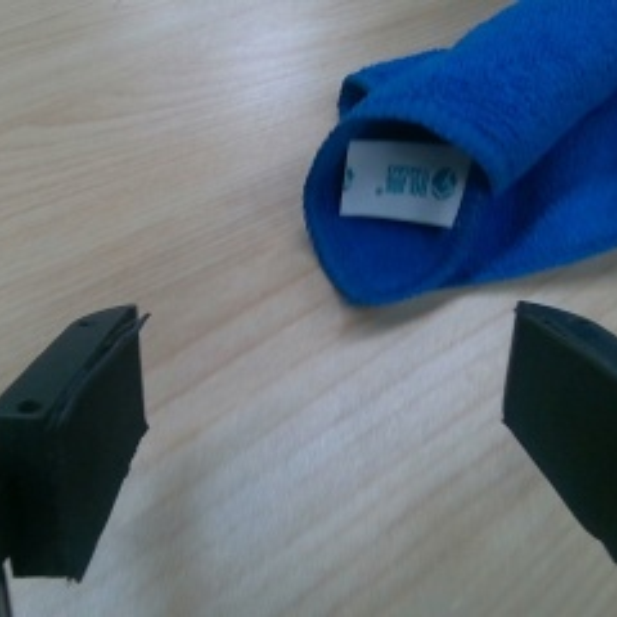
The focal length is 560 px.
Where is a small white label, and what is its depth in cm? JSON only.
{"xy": [407, 183], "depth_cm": 14.6}
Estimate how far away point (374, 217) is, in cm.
15.6
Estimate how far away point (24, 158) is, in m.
0.18
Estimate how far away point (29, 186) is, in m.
0.17
